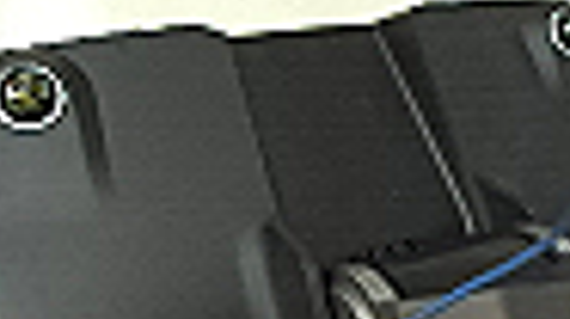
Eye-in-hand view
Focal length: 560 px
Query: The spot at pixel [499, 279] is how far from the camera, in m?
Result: roughly 0.295 meters
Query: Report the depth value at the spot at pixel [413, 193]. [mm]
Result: roughly 532 millimeters
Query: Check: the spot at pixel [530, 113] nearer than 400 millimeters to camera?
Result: no
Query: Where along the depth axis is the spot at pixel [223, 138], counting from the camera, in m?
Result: roughly 0.451 meters
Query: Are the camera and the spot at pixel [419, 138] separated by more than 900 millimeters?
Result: no
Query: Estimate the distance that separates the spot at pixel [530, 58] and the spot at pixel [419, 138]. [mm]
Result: roughly 148 millimeters
